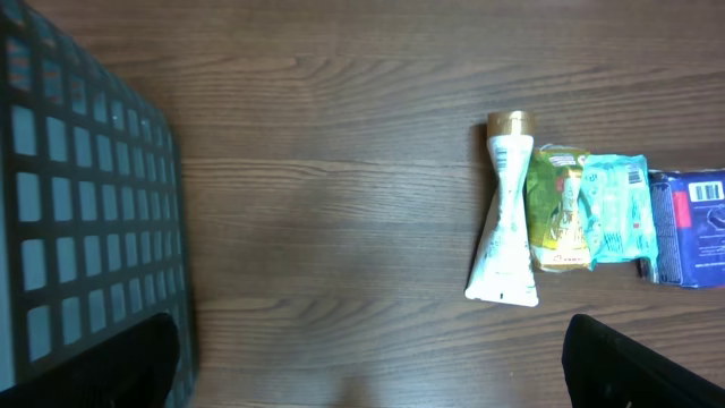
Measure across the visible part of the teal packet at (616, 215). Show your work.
True size ≈ 12.1 cm
Endpoints: (608, 154), (623, 261)
Size in pixels = √((623 - 608)² + (261 - 154)²) = 108 px
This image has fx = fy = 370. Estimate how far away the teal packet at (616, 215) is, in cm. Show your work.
Distance from the camera = focal length × true size / size in pixels = 370 × 12.1 / 108 = 41.5 cm
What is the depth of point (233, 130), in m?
0.438
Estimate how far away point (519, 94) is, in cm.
43.9
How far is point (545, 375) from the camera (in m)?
0.427
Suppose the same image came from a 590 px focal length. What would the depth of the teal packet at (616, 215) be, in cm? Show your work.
Distance from the camera = focal length × true size / size in pixels = 590 × 12.1 / 108 = 66.1 cm
